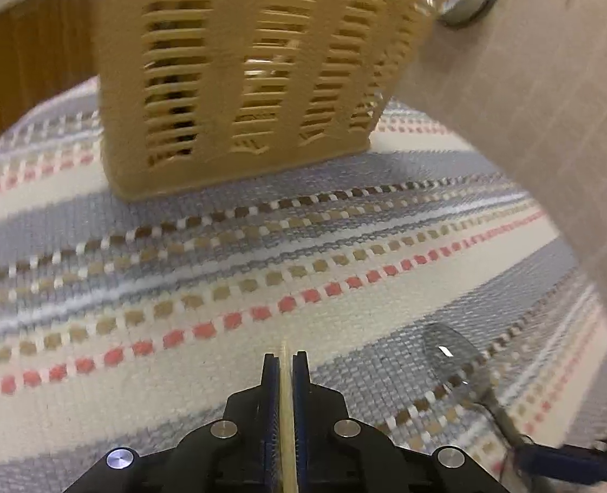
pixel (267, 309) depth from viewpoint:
5.8in.
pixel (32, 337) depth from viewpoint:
4.1in.
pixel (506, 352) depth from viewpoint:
6.8in.
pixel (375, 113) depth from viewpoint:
8.8in.
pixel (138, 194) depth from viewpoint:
6.3in.
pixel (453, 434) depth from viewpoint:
5.2in.
